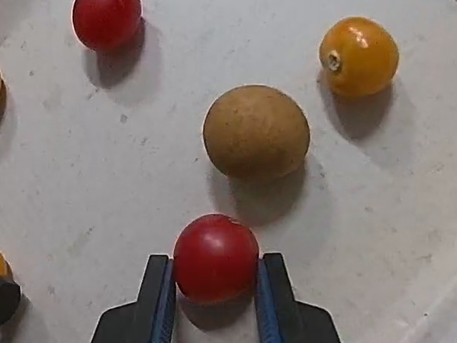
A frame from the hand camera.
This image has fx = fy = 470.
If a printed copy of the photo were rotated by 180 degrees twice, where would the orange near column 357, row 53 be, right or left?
Right
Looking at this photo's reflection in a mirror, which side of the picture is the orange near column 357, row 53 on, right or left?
Left
